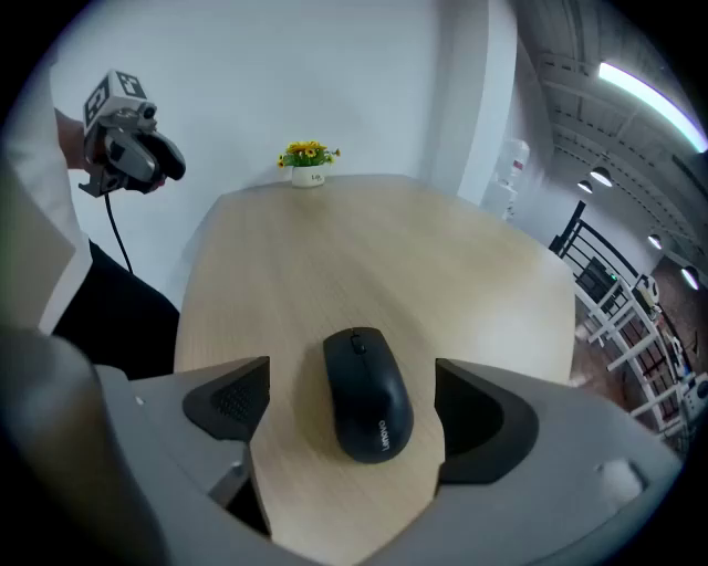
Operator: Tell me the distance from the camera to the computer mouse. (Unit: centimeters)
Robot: 9.9 centimetres
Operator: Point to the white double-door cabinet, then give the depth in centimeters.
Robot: Can't see any white double-door cabinet
